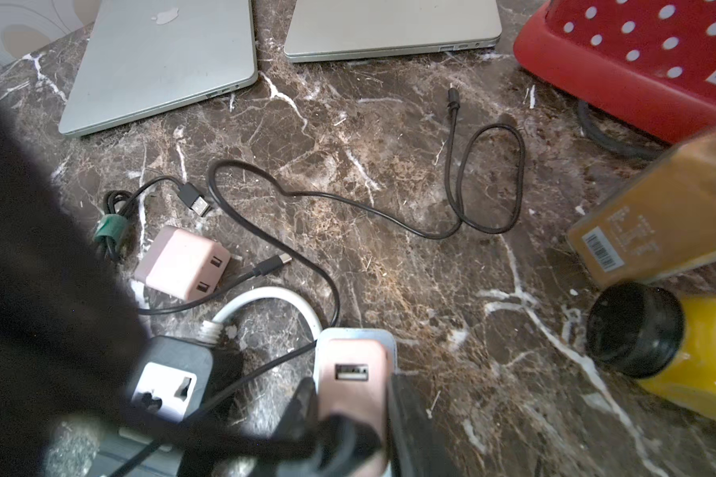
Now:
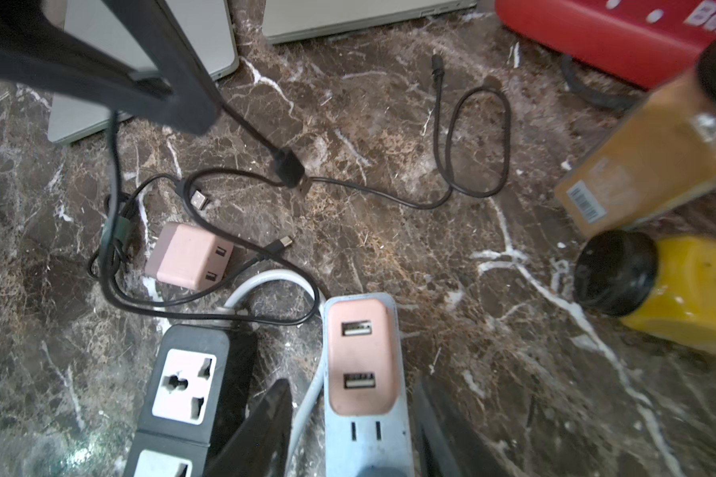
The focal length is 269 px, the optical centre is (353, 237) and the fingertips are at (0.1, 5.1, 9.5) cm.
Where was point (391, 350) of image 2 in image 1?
[387, 402]
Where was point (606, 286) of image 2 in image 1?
[624, 343]
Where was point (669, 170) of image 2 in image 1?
[695, 227]
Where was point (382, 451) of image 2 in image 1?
out of view
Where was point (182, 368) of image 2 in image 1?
[158, 385]
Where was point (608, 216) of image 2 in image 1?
[626, 267]
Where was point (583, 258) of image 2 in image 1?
[597, 309]
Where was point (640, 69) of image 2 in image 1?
[658, 122]
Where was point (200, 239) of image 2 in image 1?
[196, 246]
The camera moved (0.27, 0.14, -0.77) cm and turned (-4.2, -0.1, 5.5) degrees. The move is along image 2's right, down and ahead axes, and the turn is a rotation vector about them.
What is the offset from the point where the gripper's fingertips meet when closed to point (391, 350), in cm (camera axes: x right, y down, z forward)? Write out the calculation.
Same point in image 1: (387, 402)
Lens distortion: small, but non-square pixels can throw off triangulation
Depth by eye ≈ 10.7 cm
Right of the camera ≈ 1.5 cm
Down from the camera ≈ 4.2 cm
From the fingertips = (right, down, depth) − fingertips = (1.5, 4.2, 10.7) − (0.1, 5.1, 9.5) = (1.4, -0.9, 1.2) cm
Between the fingers? maybe
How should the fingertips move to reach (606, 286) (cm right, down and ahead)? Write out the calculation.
Same point in image 1: (624, 343)
Lens distortion: small
With the camera's turn undone = (624, 343) rotated by (4.2, 0.1, -5.5) degrees = (627, 295)
Disparity in x = 627 − 606 = 21 px
Pixels from centre = 627 − 353 = 274 px
Depth = (focal length × move right − pixels from centre × move ahead) ÷ disparity = (269 × 0.27 − 274 × (-0.77)) ÷ 21 = (72.63 − (-210.98)) ÷ 21 = 283.61 ÷ 21 = 13.5 cm
Right of the camera ≈ 12.8 cm
Down from the camera ≈ 2.3 cm
From the fingertips = (right, down, depth) − fingertips = (12.8, 2.3, 13.5) − (0.1, 5.1, 9.5) = (12.7, -2.8, 4.0) cm
Between the fingers? no
